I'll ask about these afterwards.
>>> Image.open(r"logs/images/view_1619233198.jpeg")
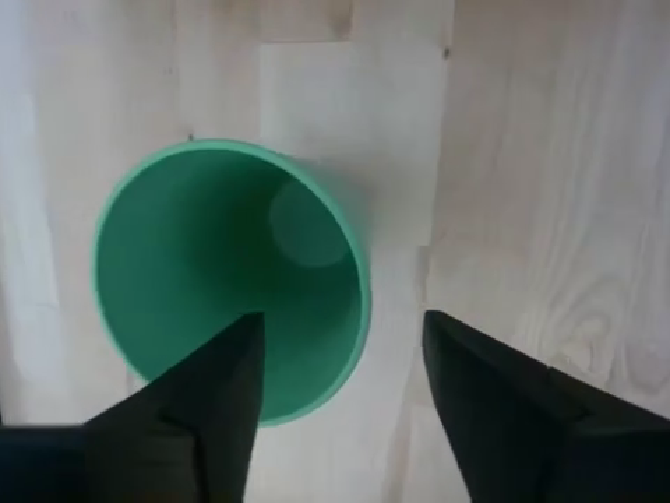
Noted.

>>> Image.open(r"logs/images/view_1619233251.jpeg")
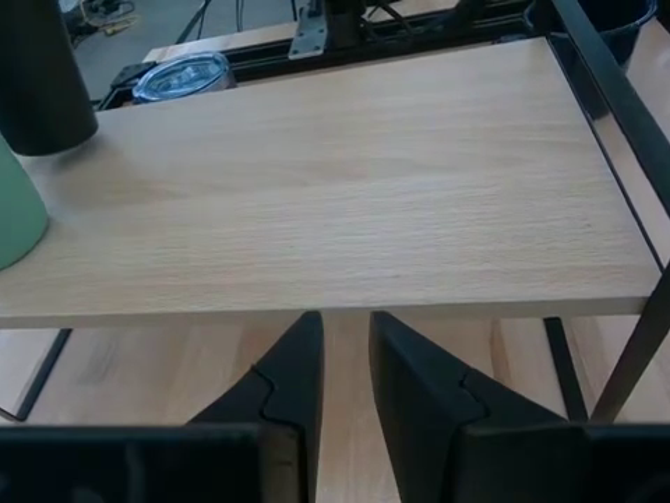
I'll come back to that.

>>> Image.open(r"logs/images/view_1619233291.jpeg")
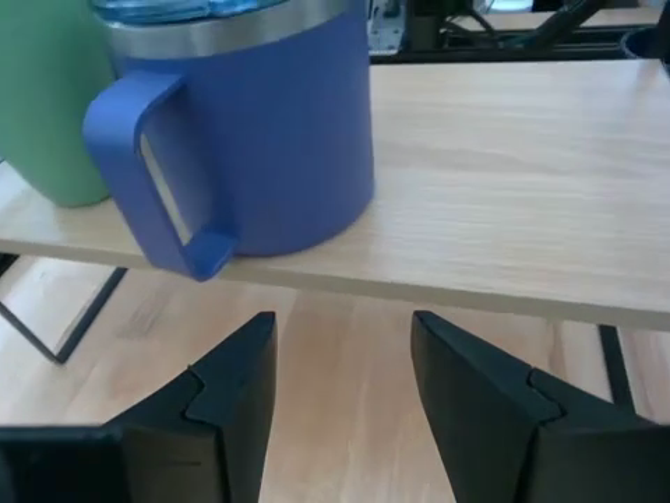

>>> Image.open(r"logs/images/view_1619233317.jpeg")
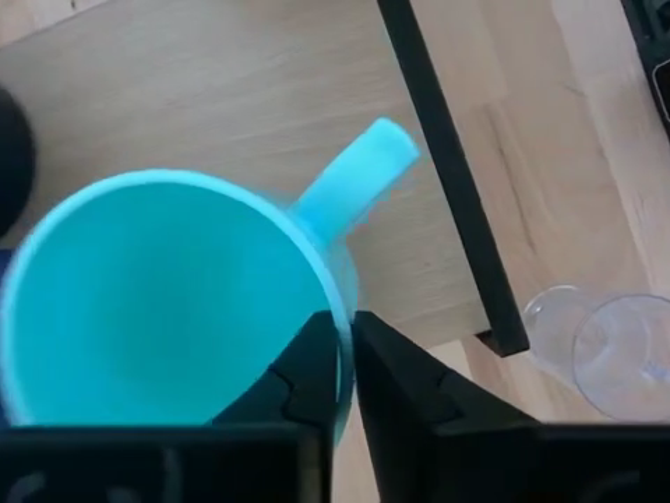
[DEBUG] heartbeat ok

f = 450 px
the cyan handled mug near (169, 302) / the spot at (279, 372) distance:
72 mm
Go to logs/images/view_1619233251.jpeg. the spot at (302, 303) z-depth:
187 mm
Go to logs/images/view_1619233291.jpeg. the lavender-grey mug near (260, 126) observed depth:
154 mm
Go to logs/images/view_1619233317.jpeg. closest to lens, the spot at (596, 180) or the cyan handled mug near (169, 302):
the cyan handled mug near (169, 302)
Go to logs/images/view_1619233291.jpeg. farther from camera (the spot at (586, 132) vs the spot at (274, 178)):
the spot at (586, 132)
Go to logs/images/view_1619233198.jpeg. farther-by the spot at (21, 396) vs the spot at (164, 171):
185 mm
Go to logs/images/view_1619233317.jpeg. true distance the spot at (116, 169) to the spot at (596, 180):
320 mm
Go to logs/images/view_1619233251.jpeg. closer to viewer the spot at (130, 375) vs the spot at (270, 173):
the spot at (270, 173)
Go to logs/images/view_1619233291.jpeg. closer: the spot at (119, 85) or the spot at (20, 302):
the spot at (119, 85)
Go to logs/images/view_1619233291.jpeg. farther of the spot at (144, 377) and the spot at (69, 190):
the spot at (144, 377)
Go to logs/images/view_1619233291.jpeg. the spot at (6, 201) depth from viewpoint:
254 mm
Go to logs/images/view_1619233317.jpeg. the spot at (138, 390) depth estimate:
122 mm
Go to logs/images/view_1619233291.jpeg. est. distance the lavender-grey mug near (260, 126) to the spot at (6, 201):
197 mm
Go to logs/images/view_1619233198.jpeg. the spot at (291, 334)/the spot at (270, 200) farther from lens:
the spot at (270, 200)
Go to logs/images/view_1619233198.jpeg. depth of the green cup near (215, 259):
182 mm
